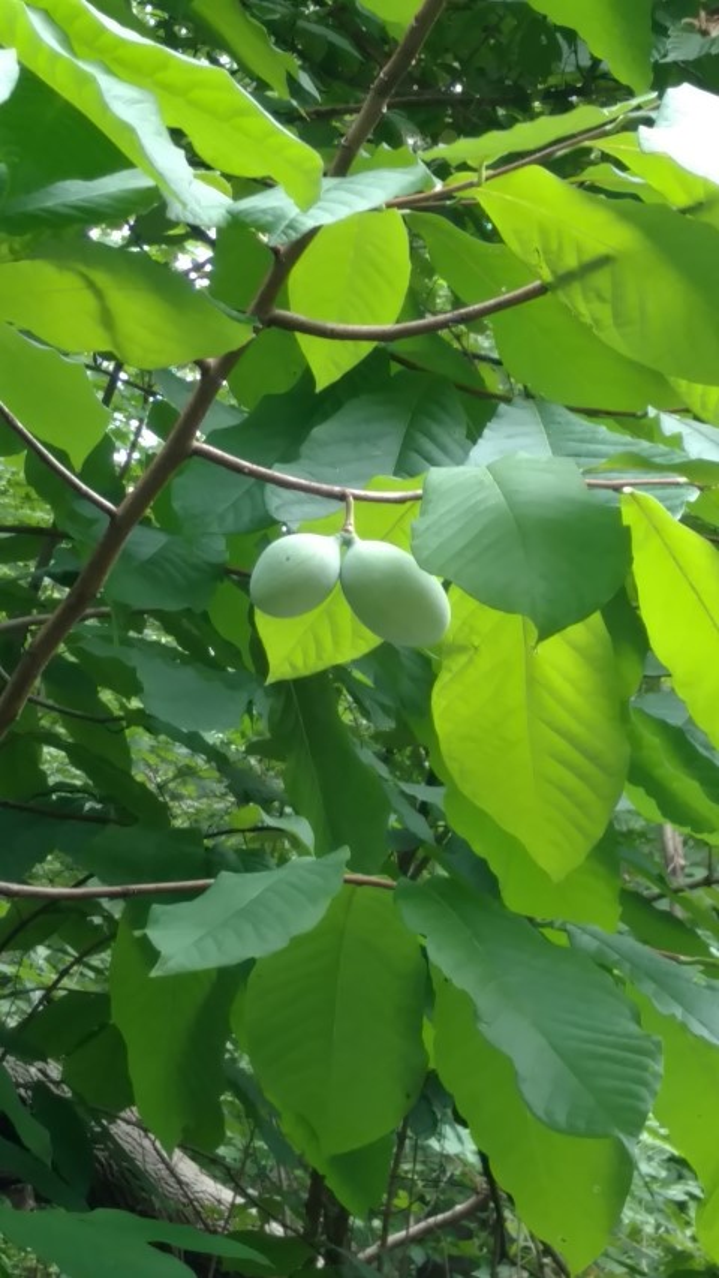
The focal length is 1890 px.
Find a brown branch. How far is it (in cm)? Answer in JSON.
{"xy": [403, 325], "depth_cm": 100.9}
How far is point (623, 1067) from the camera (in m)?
0.992
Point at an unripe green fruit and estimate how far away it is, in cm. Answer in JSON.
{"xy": [394, 594], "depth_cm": 94.0}
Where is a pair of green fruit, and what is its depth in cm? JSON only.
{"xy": [360, 580], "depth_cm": 95.1}
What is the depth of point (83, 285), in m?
0.919
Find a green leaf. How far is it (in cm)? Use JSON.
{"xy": [532, 730], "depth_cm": 101.2}
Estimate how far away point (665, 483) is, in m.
0.963
